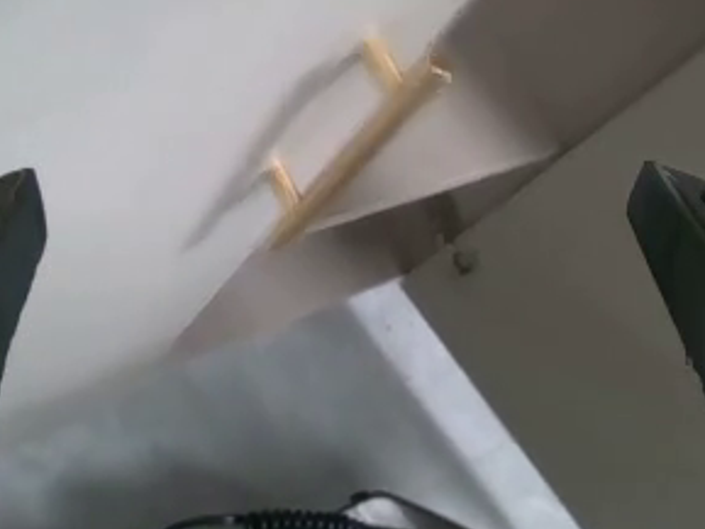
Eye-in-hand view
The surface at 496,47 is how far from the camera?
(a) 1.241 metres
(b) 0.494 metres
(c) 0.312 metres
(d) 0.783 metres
(d) 0.783 metres
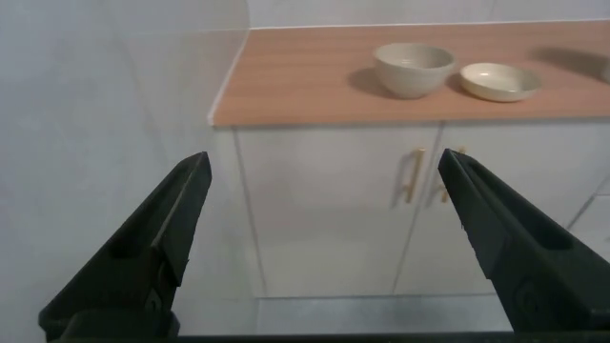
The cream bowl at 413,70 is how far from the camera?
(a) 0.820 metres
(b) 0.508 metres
(b) 0.508 metres
